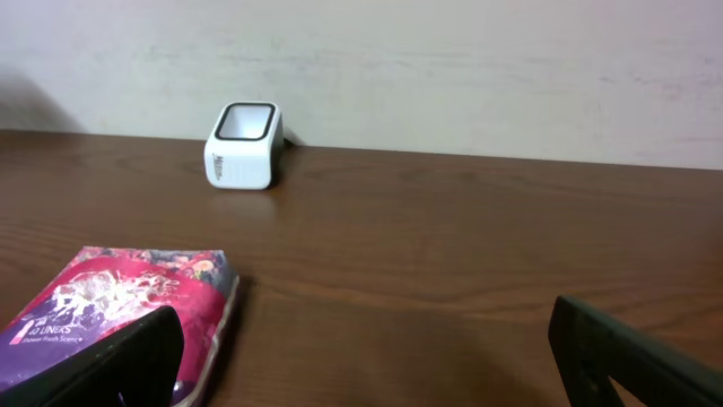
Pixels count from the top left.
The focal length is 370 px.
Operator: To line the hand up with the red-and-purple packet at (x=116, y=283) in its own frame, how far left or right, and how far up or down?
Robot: Left 170 mm, then down 87 mm.
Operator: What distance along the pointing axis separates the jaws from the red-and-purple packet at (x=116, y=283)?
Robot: Roughly 135 mm.
